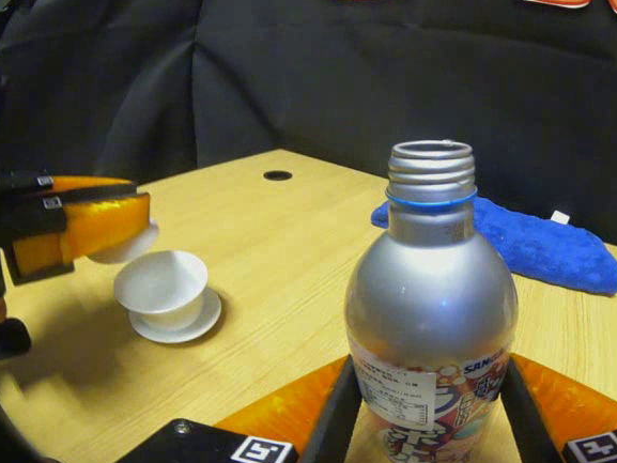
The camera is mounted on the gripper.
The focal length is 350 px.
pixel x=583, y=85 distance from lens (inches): 11.7
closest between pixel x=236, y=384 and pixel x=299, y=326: pixel x=236, y=384
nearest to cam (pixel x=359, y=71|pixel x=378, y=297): pixel x=378, y=297
